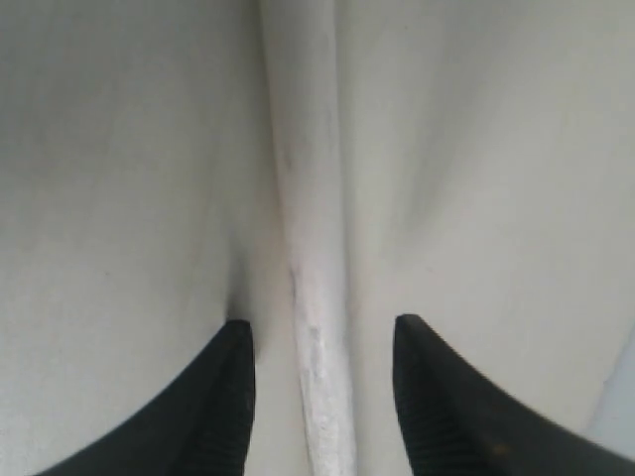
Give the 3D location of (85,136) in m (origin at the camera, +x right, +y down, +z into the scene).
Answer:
(-0.043, -0.015, 0.092)

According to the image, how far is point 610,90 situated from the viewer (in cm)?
16.4

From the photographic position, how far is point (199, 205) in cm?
10.8

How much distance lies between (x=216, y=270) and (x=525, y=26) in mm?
105

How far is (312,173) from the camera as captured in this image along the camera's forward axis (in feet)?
0.387

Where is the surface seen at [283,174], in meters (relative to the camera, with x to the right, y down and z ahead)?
(-0.008, -0.010, 0.114)

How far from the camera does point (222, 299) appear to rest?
0.389ft

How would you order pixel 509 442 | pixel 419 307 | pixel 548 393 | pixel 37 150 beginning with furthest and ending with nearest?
1. pixel 548 393
2. pixel 419 307
3. pixel 37 150
4. pixel 509 442

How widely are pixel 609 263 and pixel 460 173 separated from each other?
10.3 cm

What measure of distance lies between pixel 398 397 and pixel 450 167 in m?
0.065

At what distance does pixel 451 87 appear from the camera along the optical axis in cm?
13.0

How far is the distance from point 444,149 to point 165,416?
3.86 inches

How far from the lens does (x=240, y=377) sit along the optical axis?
100 mm

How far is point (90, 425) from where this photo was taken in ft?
0.373

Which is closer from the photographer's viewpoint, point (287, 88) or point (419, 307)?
point (287, 88)

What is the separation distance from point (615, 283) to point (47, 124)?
22.0 centimetres

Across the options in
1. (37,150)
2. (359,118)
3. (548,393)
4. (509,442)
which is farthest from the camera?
(548,393)

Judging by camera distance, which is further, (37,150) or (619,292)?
(619,292)

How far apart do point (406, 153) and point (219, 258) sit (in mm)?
56

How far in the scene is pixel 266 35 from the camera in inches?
3.99

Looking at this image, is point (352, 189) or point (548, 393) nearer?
point (352, 189)

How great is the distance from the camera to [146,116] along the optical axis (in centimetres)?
9.6

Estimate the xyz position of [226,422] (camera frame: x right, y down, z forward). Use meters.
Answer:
(-0.016, 0.037, 0.089)
